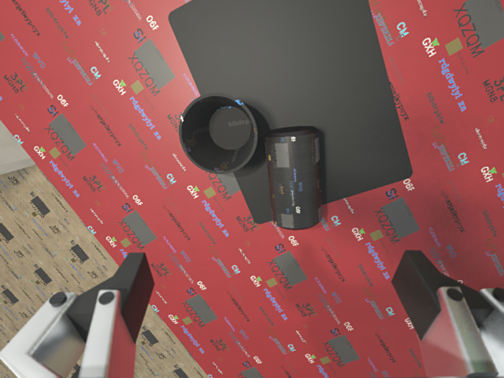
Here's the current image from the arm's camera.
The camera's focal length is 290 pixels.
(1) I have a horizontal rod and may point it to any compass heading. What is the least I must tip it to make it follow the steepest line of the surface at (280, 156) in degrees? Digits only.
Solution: 24
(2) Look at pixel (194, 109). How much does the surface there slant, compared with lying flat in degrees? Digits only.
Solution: 79
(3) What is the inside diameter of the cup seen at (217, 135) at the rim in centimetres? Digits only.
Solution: 8.7
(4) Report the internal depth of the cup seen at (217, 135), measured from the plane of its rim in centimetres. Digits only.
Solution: 6.6
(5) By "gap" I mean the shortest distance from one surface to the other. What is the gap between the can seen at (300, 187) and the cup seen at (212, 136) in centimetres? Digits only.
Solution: 1.0
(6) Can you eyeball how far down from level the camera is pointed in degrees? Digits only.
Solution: 70
